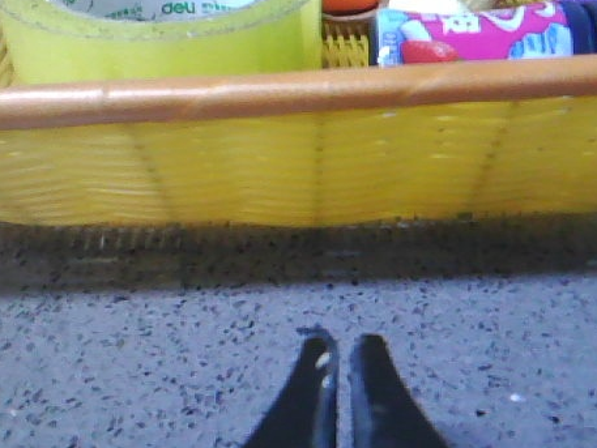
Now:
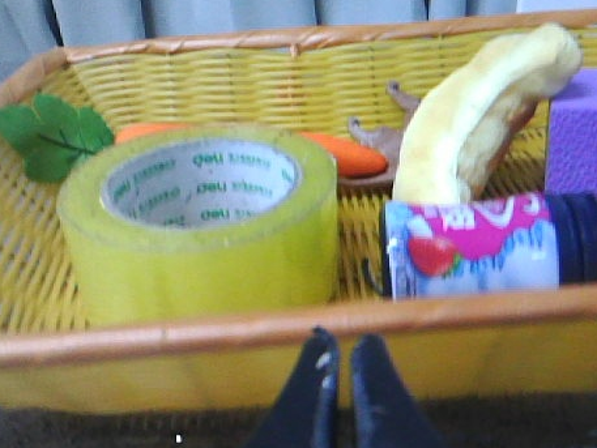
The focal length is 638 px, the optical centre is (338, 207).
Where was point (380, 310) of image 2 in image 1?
[369, 75]
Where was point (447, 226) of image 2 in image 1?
[447, 30]
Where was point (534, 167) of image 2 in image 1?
hidden
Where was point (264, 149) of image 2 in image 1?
out of view
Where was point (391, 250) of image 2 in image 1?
[382, 59]
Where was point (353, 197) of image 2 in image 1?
[339, 37]
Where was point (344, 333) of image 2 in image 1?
[324, 99]
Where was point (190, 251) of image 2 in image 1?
[146, 40]
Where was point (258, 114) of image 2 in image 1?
out of view
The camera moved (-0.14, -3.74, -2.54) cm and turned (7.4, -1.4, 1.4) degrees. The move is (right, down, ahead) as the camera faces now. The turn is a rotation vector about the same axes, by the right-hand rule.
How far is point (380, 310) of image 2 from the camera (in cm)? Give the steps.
In image 1: (369, 75)
Lens distortion: small
Corrected for the turn = (369, 75) rotated by (-7.4, 1.4, -1.4) degrees = (382, 158)
Parallax in y = 158 − 310 = -152 px
Pixels from centre = 158 − 207 = -49 px
Depth = (focal length × move down − pixels from centre × move ahead) ÷ parallax = (638 × (-3.74) − (-49) × (-2.54)) ÷ (-152) = (-2386.12 − 124.46) ÷ (-152) = -2510.58 ÷ (-152) = 16.5 cm
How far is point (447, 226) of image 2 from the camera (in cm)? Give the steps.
In image 1: (447, 30)
Lens distortion: small
Corrected for the turn = (447, 30) rotated by (-7.4, 1.4, -1.4) degrees = (457, 113)
Parallax in y = 113 − 226 = -113 px
Pixels from centre = 113 − 207 = -94 px
Depth = (focal length × move down − pixels from centre × move ahead) ÷ parallax = (638 × (-3.74) − (-94) × (-2.54)) ÷ (-113) = (-2386.12 − 238.76) ÷ (-113) = -2624.88 ÷ (-113) = 23.2 cm
